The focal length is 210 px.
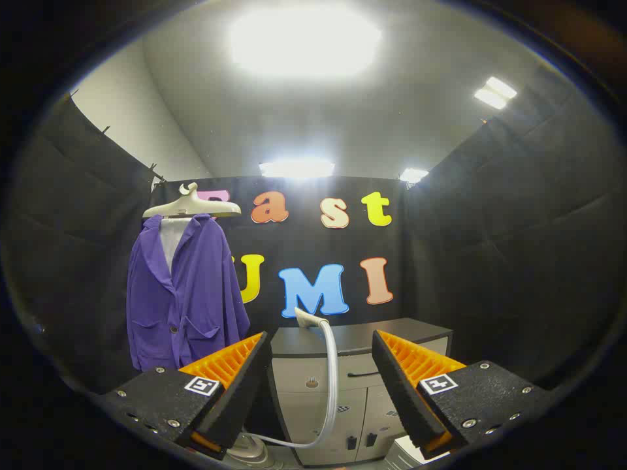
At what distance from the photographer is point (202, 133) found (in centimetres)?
240.3

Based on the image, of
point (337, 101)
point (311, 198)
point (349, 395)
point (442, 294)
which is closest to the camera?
point (349, 395)

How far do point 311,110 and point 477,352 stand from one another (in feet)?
9.483

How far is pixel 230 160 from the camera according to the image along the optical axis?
324.8 centimetres

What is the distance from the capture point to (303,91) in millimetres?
1847

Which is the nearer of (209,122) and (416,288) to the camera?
(416,288)

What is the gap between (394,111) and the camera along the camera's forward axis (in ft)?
6.884

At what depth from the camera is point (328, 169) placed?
329.5cm

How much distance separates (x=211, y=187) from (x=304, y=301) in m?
1.020

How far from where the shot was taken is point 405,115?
7.056ft

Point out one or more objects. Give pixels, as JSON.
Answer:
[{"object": "cream plastic hanger", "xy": [192, 205]}]

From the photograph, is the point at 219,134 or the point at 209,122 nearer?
the point at 209,122

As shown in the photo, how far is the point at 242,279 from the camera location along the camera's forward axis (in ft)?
3.539

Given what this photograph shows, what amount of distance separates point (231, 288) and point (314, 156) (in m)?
3.146

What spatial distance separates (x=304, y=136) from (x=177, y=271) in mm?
2805

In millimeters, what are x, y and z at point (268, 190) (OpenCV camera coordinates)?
(-291, -329, 1345)

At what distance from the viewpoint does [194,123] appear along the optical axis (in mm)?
2136

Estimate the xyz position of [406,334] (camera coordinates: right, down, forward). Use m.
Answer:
(0.256, 0.314, 0.491)
